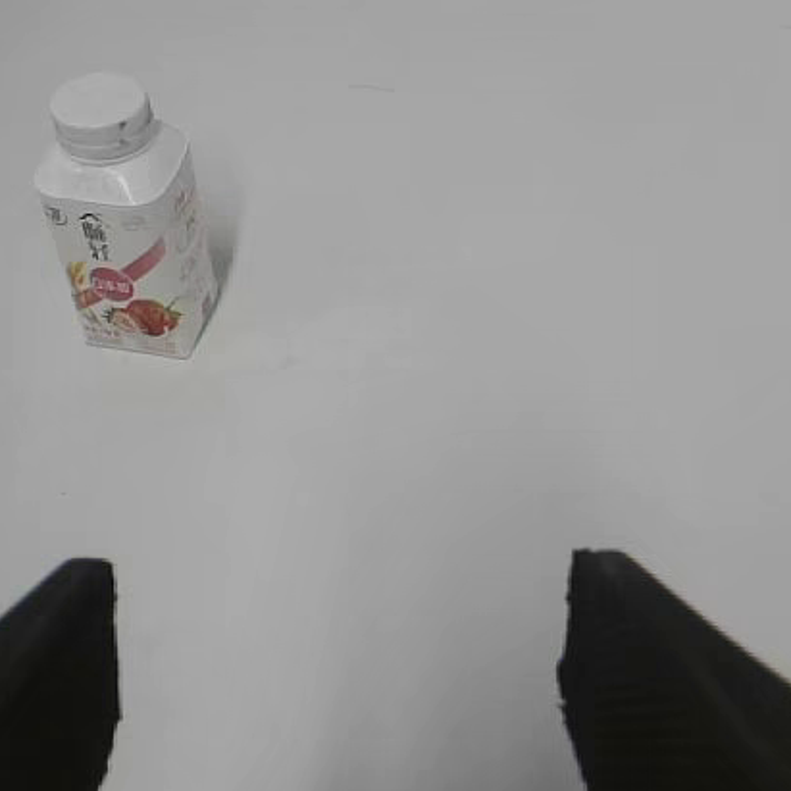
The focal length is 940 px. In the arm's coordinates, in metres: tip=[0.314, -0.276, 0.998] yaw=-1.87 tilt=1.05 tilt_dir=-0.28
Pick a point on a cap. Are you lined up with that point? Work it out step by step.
Cap: pixel (99, 112)
Going straight down, the gripper lands: below the image
Gap right in the image ≈ -0.092 m
Gap up in the image ≈ 0.266 m
Image right, in the arm's axes = (cos(yaw), sin(yaw)) = (cos(-1.87), sin(-1.87)) = (-0.295, -0.956)
Image up, in the arm's axes = (-sin(yaw), cos(yaw)) = (0.956, -0.295)
Move = gap right × image right + gap up × image up = -0.092 × (-0.295, -0.956) + 0.266 × (0.956, -0.295) = (0.281, 0.009) m
Goal = tip + move = (0.314, -0.276) + (0.281, 0.009) = (0.595, -0.267) m
Distance to move = √(0.281² + 0.009²) = 0.281 m
Lined up (within 0.02 m)? 0.281 ≥ 0.02, so no
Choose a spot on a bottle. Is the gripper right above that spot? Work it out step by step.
Bottle: pixel (127, 243)
Going straight down, the gripper lands: below the image
Gap right in the image ≈ -0.091 m
Gap up in the image ≈ 0.246 m
Image right, in the arm's axes = (cos(yaw), sin(yaw)) = (cos(-1.87), sin(-1.87)) = (-0.295, -0.956)
Image up, in the arm's axes = (-sin(yaw), cos(yaw)) = (0.956, -0.295)
Move = gap right × image right + gap up × image up = -0.091 × (-0.295, -0.956) + 0.246 × (0.956, -0.295) = (0.262, 0.014) m
Goal = tip + move = (0.314, -0.276) + (0.262, 0.014) = (0.576, -0.262) m
Distance to move = √(0.262² + 0.014²) = 0.262 m
Lined up (within 0.02 m)? 0.262 ≥ 0.02, so no
